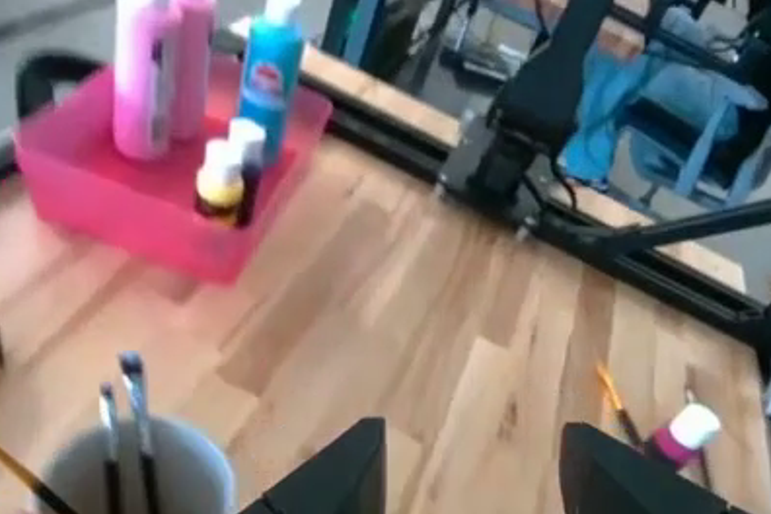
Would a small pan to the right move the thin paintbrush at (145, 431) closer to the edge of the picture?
Yes.
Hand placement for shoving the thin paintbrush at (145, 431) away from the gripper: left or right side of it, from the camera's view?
Right.
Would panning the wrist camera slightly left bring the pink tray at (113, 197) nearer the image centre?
Yes.
